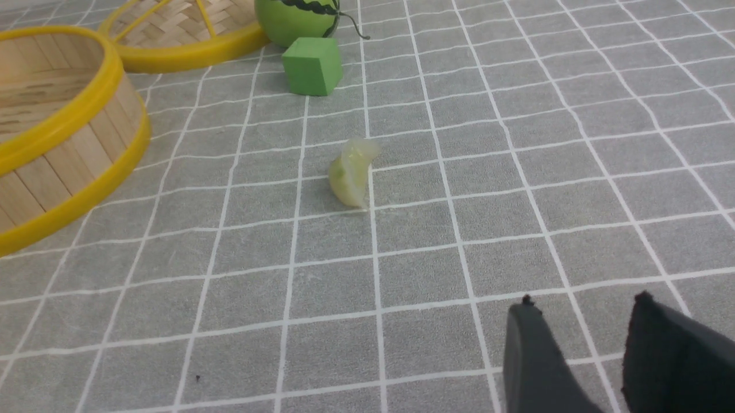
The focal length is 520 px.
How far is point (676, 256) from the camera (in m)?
0.27
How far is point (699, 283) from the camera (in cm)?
25.9
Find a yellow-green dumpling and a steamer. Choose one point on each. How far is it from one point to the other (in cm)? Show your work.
Yellow-green dumpling: at (352, 172), depth ~ 33.0 cm
Steamer: at (74, 149), depth ~ 33.9 cm
Offset across the image ~ 18.1 cm
Depth offset = 33.9 - 33.0 = 0.9 cm
Straight-line distance = sqrt(offset across the image**2 + depth offset**2) = sqrt(18.1**2 + 0.9**2) = 18.1 cm
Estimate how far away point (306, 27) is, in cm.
45.5
